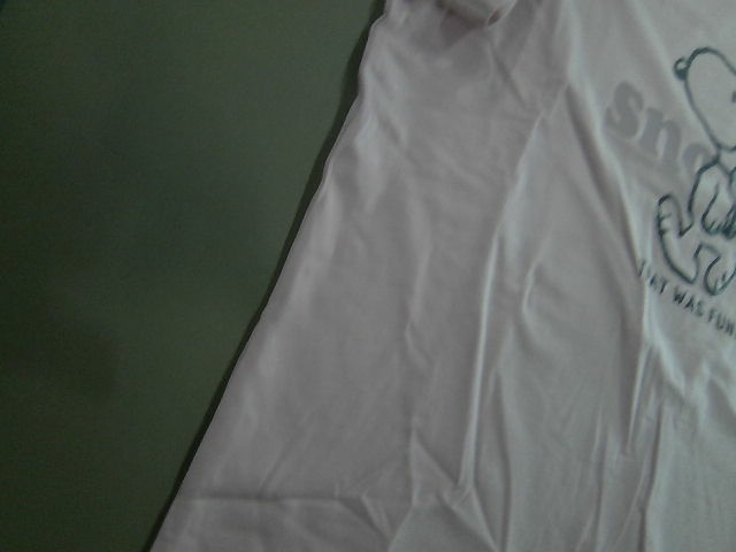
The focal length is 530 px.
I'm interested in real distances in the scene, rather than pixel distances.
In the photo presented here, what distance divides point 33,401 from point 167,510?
0.07 metres

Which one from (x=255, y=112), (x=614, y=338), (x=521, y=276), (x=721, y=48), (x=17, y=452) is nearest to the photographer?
(x=17, y=452)

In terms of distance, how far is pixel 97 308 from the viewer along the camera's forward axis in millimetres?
207

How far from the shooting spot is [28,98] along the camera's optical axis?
198mm

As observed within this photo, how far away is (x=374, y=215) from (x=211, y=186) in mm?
75

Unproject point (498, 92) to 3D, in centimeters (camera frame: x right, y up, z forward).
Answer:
(6.9, 9.9, 28.4)

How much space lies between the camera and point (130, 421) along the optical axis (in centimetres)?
21.2

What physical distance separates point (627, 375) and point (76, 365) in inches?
11.48

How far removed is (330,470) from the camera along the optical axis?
0.24 meters

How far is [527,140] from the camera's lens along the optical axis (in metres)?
0.29

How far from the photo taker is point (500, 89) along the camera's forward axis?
0.28m

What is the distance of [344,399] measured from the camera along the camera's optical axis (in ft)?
0.81

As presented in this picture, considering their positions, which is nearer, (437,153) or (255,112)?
(255,112)

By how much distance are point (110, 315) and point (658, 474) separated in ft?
1.06

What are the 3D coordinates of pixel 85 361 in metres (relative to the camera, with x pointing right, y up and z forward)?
(-0.109, -0.032, 0.206)

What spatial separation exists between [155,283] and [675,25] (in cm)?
35.0

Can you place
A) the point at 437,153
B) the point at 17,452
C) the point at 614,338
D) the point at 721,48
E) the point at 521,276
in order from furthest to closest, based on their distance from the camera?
the point at 721,48
the point at 614,338
the point at 521,276
the point at 437,153
the point at 17,452

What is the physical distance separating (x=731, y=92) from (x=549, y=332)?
0.742 ft

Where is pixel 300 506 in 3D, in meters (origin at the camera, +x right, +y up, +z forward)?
(-0.030, -0.102, 0.239)

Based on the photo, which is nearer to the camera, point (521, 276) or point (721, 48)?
point (521, 276)

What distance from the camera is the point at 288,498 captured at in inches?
9.32

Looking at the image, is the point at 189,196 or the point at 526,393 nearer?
the point at 189,196

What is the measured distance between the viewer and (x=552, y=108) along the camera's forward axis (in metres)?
0.30
